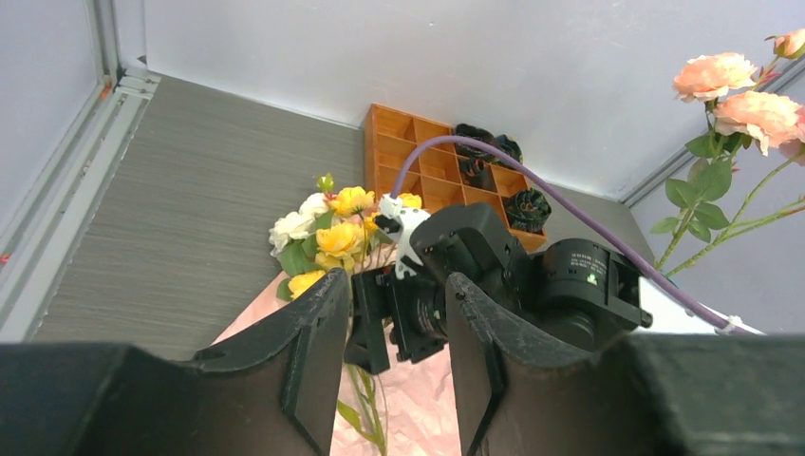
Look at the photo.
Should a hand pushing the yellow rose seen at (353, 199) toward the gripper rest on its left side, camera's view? Yes.
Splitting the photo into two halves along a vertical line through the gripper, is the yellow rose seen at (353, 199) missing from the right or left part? Right.
